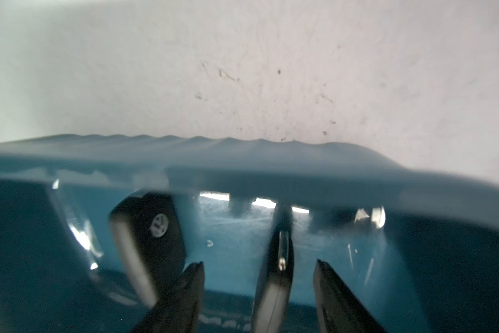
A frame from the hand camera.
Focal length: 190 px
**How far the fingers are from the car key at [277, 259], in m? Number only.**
0.012

